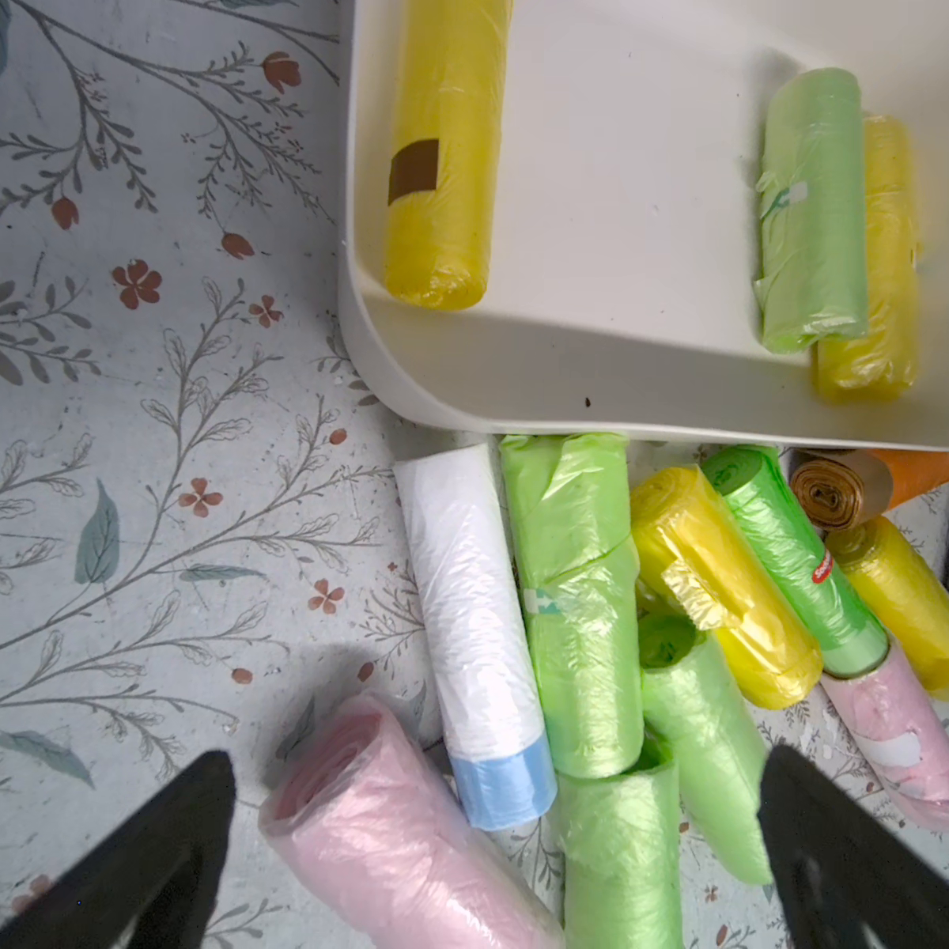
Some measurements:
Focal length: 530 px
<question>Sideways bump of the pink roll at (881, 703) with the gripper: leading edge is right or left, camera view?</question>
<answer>right</answer>
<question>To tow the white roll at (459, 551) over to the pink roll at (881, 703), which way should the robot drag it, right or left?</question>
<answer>right</answer>
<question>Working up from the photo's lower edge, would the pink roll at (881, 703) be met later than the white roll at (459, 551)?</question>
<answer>no</answer>
